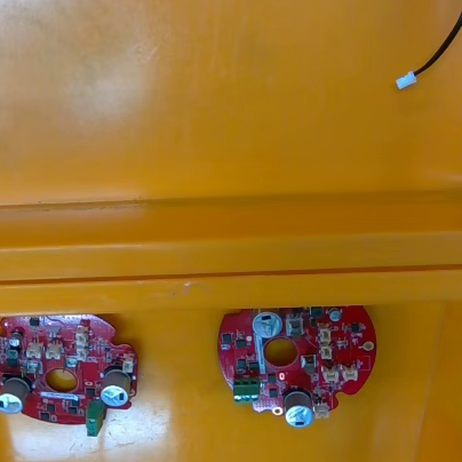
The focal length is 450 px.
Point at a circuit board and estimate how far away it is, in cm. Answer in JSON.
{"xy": [319, 356], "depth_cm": 26.2}
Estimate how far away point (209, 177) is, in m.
0.239
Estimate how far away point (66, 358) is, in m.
0.263
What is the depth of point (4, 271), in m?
0.190
